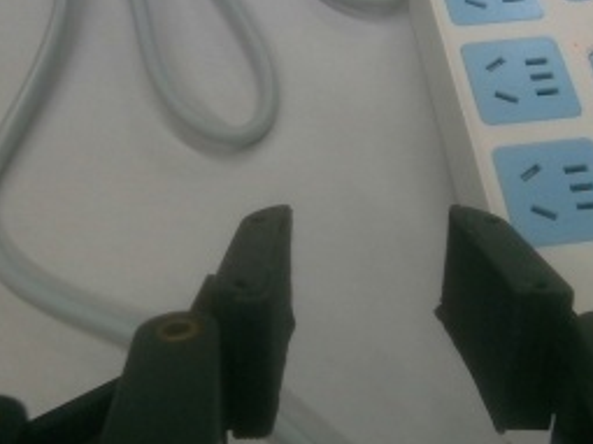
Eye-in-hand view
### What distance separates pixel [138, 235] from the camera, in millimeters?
Approximately 183 millimeters

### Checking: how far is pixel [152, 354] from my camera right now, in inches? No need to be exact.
Approximately 3 inches

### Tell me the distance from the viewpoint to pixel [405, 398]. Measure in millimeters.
Approximately 157 millimeters

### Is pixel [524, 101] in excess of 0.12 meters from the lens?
Yes

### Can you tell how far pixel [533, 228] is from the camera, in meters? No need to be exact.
Approximately 0.14 meters

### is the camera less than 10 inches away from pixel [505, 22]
Yes

